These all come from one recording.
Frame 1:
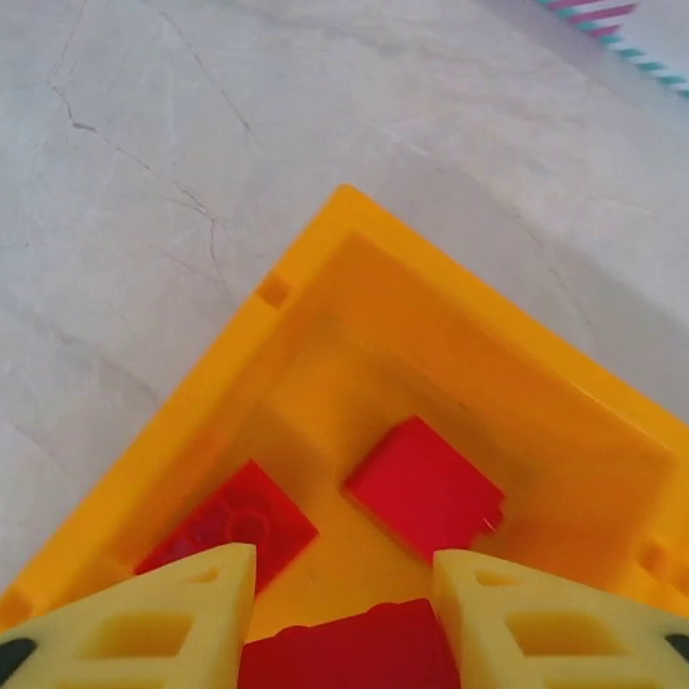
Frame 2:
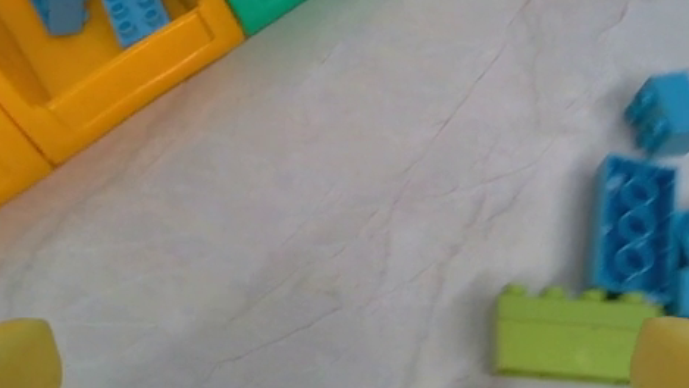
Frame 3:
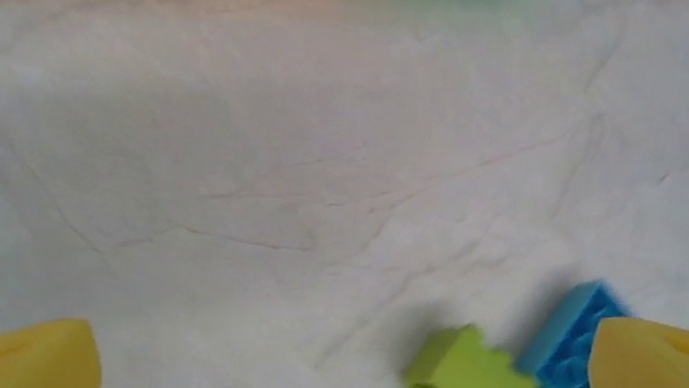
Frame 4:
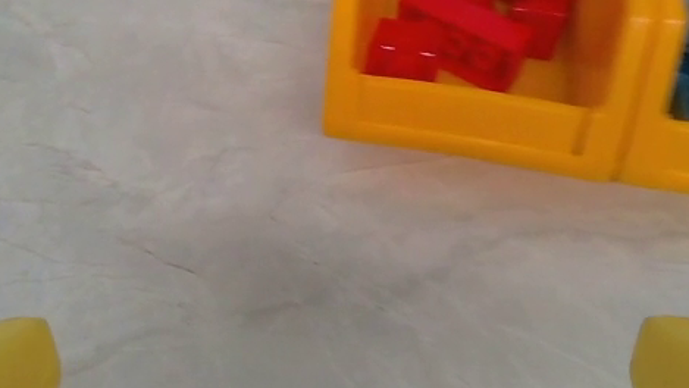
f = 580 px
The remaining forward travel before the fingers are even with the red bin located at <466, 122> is 5.7 inches.
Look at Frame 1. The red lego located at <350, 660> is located 0.5 inches from the end effector's fingertips.
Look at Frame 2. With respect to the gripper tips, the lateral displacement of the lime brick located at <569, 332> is 3.6 inches right.
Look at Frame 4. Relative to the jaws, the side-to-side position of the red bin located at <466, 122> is 2.0 inches right.
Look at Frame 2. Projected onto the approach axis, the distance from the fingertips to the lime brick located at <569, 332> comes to 4.0 inches.
